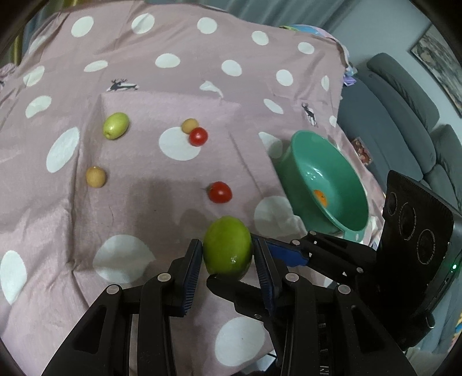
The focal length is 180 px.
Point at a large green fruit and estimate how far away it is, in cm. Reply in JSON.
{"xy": [227, 240], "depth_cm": 11.2}
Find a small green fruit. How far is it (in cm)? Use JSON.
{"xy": [116, 124], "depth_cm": 19.7}
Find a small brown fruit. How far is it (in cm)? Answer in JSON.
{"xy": [95, 174], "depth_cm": 16.3}
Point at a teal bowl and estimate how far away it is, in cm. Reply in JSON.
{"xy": [326, 175], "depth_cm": 35.8}
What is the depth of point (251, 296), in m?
0.089
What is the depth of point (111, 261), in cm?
14.0
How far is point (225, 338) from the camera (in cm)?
15.1
